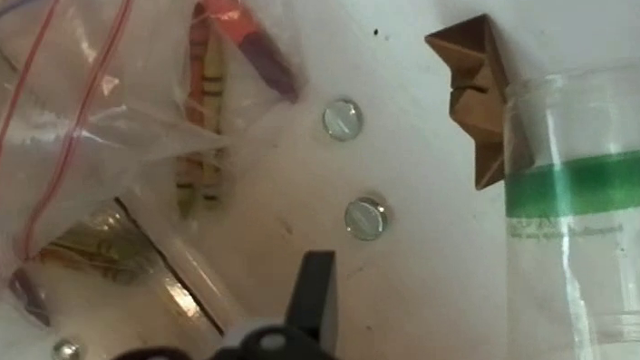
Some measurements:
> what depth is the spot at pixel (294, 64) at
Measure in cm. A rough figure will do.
30 cm
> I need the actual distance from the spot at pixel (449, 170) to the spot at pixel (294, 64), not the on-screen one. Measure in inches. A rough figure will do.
3 in
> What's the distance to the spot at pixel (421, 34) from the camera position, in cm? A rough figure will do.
26 cm
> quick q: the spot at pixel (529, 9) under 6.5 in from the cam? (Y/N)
N
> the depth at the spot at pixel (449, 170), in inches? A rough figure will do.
11 in
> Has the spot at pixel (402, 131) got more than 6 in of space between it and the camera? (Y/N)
Y
